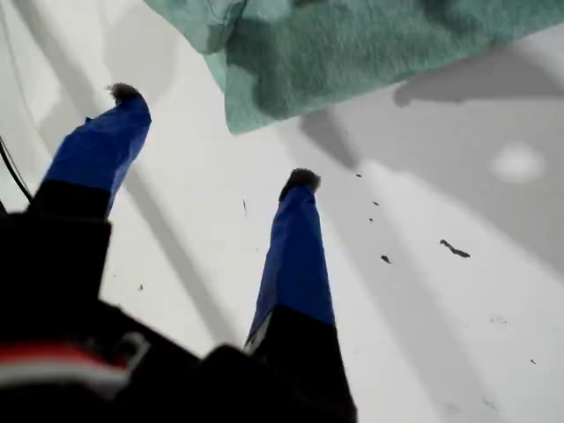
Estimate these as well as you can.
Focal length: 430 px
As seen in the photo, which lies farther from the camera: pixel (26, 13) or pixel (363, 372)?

Pixel (26, 13)

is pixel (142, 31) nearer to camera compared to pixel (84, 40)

Yes

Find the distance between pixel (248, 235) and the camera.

10.0 inches

